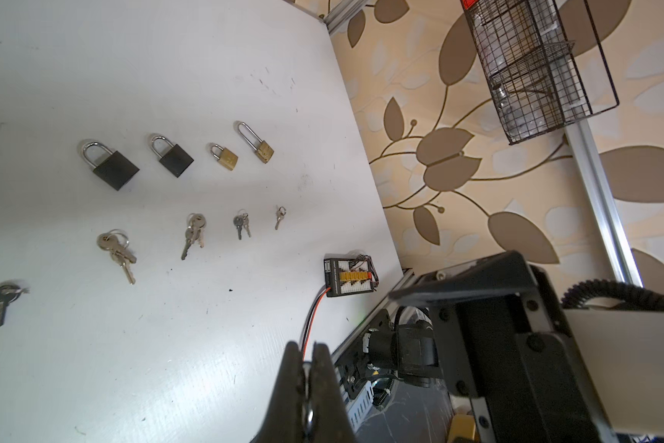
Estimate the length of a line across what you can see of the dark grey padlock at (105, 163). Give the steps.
Physical span ≈ 3.1 cm
Edges: (97, 174), (116, 151)
Span in the image = sqrt((116 - 97)^2 + (174 - 151)^2) = 30 px
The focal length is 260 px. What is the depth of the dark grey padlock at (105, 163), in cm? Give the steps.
Depth = focal length * physical span / span in the image = 260 * 3.1 / 30 = 26.9 cm
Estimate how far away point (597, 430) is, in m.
0.113
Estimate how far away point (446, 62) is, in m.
0.621
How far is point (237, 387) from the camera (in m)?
0.326
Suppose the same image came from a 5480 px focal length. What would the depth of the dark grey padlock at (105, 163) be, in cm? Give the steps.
Depth = focal length * physical span / span in the image = 5480 * 3.1 / 30 = 566.3 cm
